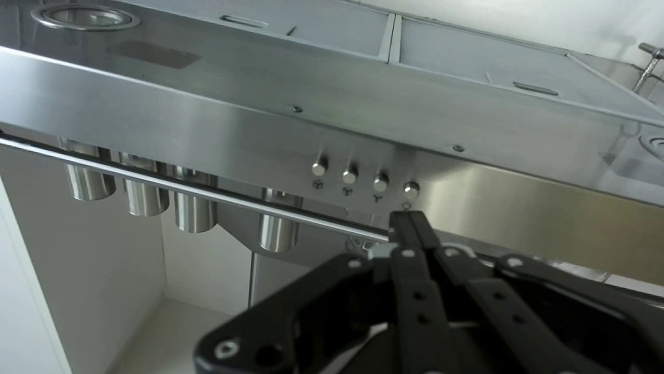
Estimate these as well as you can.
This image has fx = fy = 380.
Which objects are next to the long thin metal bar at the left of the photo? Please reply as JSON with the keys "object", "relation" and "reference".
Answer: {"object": "metal cylinders", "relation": "next to", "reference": "long thin metal bar"}
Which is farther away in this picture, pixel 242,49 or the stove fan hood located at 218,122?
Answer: pixel 242,49
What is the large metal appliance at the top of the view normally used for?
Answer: Extracting cooking smoke and odours
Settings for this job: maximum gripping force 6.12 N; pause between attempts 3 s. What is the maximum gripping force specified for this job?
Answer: The maximum gripping force is 6.12 N.
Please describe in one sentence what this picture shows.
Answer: The picture shows the underside and front of a stainless steel kitchen range hood with a row of small controls, metal cylinders hanging by a rail, and a black robotic gripper in the foreground.
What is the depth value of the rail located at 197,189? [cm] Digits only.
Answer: 25.8
